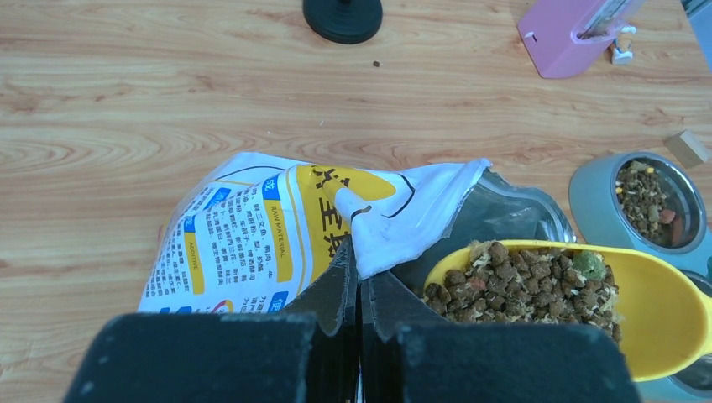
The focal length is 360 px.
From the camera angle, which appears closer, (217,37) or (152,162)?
(152,162)

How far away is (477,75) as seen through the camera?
51.5cm

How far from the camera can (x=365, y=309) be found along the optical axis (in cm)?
8.5

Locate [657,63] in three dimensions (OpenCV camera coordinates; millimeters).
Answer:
(491, -237, 598)

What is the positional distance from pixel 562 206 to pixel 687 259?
0.476ft

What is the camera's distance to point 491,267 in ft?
0.545

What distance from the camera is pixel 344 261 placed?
4.83 inches

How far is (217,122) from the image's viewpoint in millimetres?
418

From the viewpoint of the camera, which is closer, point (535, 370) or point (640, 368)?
point (535, 370)

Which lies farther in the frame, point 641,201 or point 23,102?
point 641,201

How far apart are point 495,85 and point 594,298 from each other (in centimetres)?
42.2

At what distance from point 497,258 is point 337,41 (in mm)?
412

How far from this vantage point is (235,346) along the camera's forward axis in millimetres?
33

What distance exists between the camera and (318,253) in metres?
0.163

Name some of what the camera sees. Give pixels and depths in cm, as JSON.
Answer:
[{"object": "grey bowl", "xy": [588, 185], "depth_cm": 46.3}, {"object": "yellow scoop", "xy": [662, 315], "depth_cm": 17.0}]

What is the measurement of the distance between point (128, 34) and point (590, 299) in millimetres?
528

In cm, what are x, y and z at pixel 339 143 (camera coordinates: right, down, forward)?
(-2.8, -7.4, 44.0)

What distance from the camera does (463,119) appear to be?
48.7 cm
